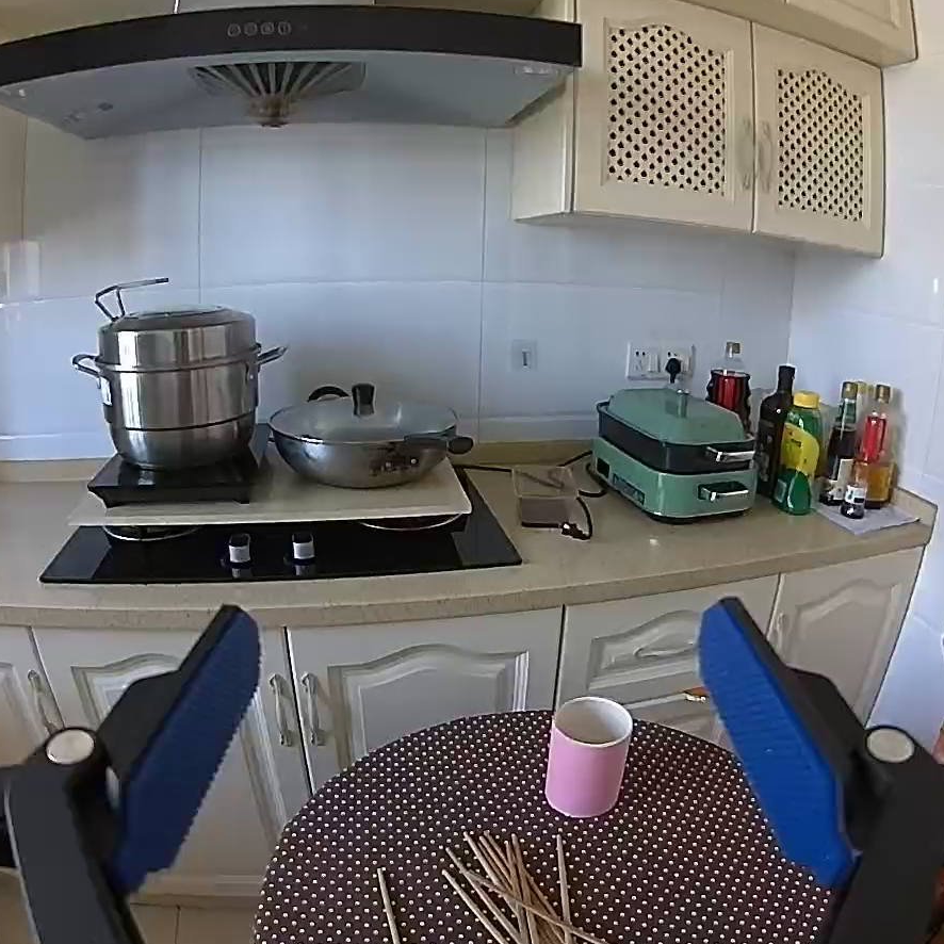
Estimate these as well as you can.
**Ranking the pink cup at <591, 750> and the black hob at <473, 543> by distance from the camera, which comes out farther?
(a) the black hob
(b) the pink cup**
(a) the black hob

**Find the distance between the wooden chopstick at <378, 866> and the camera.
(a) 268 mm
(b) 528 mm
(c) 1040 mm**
(b) 528 mm

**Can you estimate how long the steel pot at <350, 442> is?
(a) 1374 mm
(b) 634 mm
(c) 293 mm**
(c) 293 mm

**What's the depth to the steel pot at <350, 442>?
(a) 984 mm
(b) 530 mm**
(a) 984 mm

